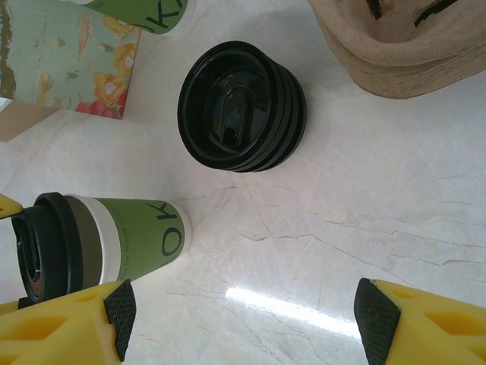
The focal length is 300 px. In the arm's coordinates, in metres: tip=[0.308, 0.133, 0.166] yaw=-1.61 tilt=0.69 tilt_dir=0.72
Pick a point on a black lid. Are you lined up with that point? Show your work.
Black lid: pixel (49, 254)
Spot straight below the gripper: (344, 231)
Error right in the image ≈ -0.165 m
Error up in the image ≈ -0.009 m
Image right, in the arm's axes = (cos(yaw), sin(yaw)) = (cos(-1.61), sin(-1.61)) = (-0.039, -0.999)
Image up, in the arm's axes = (-sin(yaw), cos(yaw)) = (0.999, -0.039)
Move = error right * image right + error up * image up = -0.165 * (-0.039, -0.999) + (-0.009) * (0.999, -0.039) = (-0.003, 0.165) m
Goal = tip + move = (0.308, 0.133) + (-0.003, 0.165) = (0.305, 0.298) m
Length of the move = sqrt((-0.003)^2 + 0.165^2) = 0.165 m
Lined up (within 0.02 m)? 0.165 >= 0.02, so no
